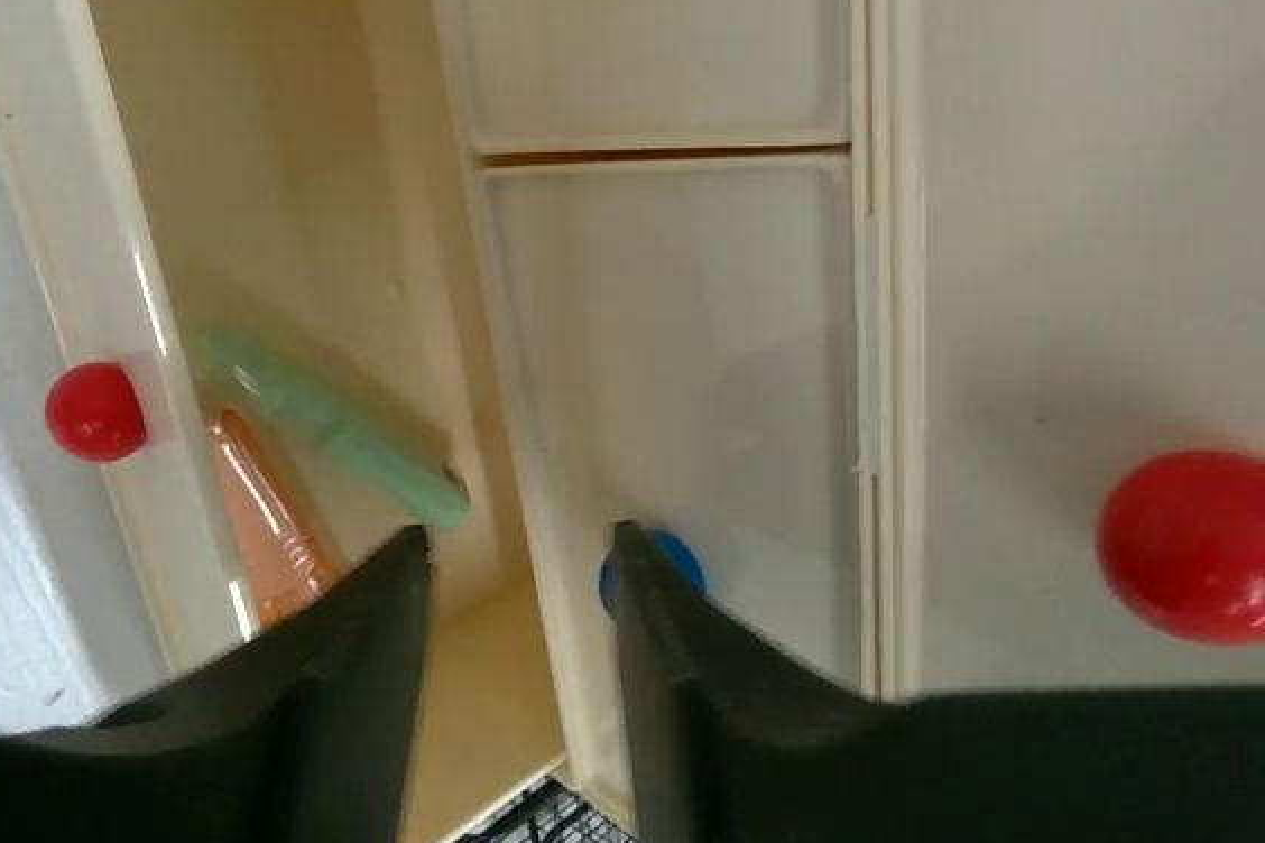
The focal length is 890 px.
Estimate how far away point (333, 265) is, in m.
0.23
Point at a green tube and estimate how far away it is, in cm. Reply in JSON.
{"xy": [294, 397], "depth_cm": 23.3}
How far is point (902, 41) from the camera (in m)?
0.10
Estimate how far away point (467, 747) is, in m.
0.23
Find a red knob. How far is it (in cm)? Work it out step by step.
Pixel: (90, 406)
Endpoints: (72, 371), (115, 457)
Span in the image = √((115 − 72)² + (457 − 371)²) = 96 px
True span ≈ 1.8 cm
Depth = focal length × true span ÷ span in the image = 890 × 1.8 ÷ 96 = 16.7 cm
